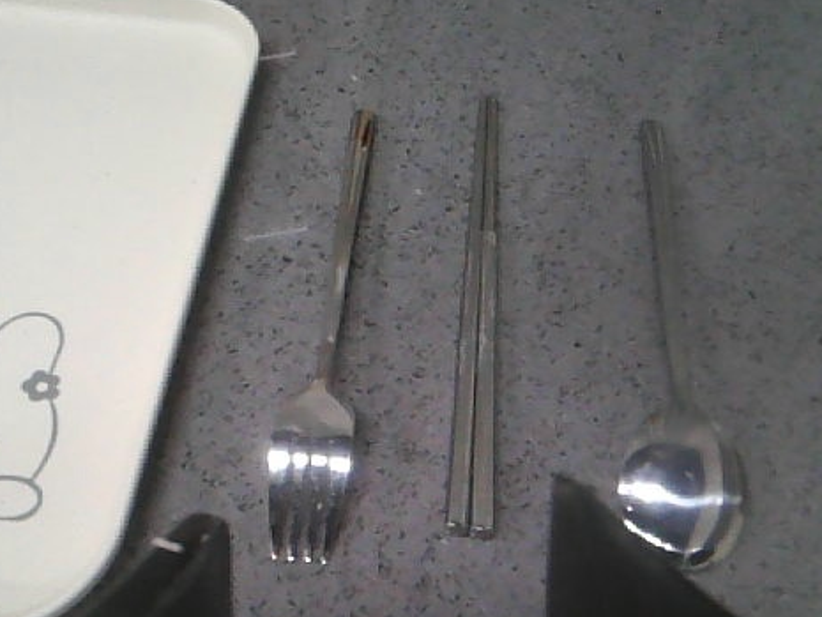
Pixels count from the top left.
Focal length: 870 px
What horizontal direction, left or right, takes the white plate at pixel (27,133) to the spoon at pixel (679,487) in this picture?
right
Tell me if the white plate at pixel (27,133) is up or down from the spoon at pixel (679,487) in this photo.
up
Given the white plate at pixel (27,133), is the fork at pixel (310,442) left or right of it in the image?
right
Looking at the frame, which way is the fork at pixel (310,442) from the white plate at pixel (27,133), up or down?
down
